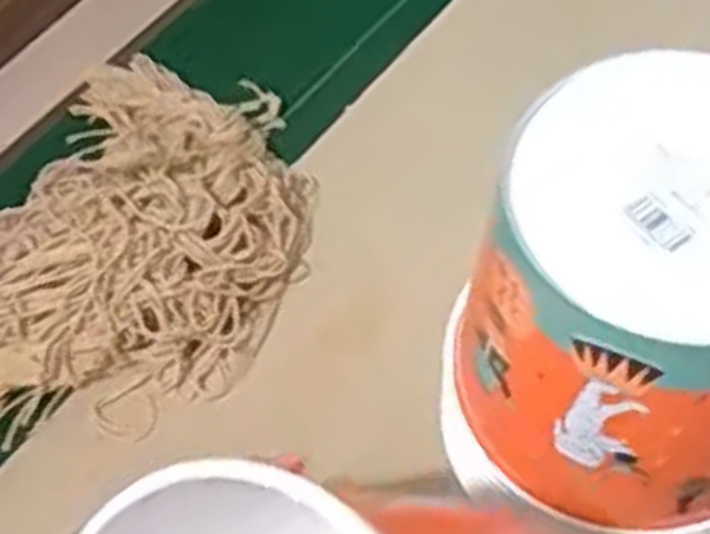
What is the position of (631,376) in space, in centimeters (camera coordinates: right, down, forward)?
(9.5, 3.8, 37.9)

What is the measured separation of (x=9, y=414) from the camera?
1.860ft

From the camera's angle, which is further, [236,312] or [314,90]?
[314,90]

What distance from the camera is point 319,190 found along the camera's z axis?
0.624 metres

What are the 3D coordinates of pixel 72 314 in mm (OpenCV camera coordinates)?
(-140, 24, 558)

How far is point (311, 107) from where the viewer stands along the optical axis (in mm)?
664

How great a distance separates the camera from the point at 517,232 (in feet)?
1.281

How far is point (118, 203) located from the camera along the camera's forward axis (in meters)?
0.567

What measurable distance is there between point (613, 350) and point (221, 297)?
24.6cm

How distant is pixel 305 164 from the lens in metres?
0.631

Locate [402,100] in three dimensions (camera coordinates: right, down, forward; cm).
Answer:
(2.9, -9.9, 66.5)

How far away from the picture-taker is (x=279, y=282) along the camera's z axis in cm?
58.2

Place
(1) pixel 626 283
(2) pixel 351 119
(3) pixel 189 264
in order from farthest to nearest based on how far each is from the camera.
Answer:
(2) pixel 351 119, (3) pixel 189 264, (1) pixel 626 283

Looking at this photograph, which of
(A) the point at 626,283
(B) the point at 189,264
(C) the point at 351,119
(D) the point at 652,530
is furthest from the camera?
(C) the point at 351,119

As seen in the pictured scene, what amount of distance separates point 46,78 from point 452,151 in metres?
0.246

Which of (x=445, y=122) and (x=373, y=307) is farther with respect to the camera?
(x=445, y=122)

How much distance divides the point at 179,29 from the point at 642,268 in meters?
0.403

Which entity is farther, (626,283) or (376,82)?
(376,82)

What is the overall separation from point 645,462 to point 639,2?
35.8 centimetres

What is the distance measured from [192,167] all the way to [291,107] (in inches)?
3.64

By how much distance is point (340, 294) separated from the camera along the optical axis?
0.593 metres

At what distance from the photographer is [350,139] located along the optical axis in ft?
2.128

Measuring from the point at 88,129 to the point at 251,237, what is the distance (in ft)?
0.470
